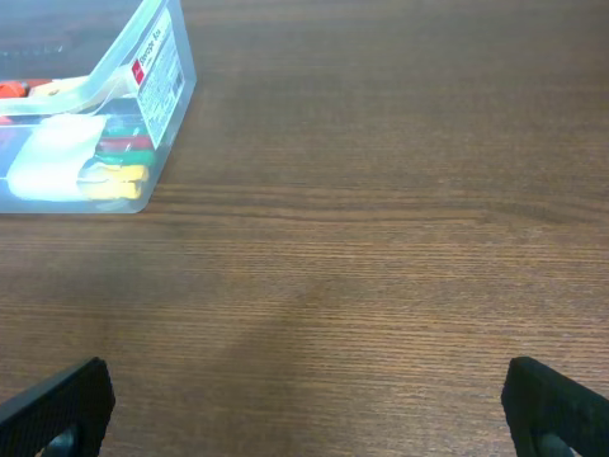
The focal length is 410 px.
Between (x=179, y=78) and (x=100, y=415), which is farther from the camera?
(x=179, y=78)

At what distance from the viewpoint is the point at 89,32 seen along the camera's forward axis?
0.378m

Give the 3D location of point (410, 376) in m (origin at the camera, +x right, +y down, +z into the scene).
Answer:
(0.052, 0.073, 0.203)

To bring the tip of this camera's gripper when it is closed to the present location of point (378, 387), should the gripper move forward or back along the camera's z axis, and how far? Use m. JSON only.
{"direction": "forward", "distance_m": 0.105}

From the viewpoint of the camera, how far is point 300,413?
0.643 feet

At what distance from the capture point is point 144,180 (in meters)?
0.274

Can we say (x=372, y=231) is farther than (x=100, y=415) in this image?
Yes

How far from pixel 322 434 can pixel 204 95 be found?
28.8cm

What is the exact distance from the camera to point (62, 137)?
28.5 cm

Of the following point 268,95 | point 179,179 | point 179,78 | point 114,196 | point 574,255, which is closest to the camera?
point 574,255

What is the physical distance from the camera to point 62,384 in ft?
0.255

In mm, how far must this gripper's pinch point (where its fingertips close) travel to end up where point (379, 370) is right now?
122

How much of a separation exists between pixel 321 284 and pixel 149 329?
9.9 centimetres

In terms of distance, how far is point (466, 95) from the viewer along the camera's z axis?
1.094ft

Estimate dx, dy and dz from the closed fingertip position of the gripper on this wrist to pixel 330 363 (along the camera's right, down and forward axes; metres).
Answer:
(0.014, 0.034, 0.114)

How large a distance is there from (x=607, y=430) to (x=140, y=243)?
9.98 inches

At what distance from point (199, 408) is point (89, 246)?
0.134 metres

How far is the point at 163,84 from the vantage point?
11.22 inches

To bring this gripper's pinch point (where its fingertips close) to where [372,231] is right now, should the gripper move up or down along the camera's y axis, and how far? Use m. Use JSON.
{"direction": "up", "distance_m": 0.033}

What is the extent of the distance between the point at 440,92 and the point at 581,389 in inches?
12.04

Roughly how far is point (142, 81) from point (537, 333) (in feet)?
0.866

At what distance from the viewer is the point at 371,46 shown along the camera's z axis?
0.388 meters

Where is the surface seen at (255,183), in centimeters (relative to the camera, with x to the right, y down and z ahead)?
(-3.4, -3.2, 29.0)

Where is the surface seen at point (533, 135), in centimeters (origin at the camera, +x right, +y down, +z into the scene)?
(16.7, -6.8, 30.0)

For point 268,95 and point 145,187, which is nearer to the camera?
point 145,187

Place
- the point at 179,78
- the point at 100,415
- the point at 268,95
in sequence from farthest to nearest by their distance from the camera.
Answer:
the point at 268,95, the point at 179,78, the point at 100,415

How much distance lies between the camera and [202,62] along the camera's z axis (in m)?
0.392
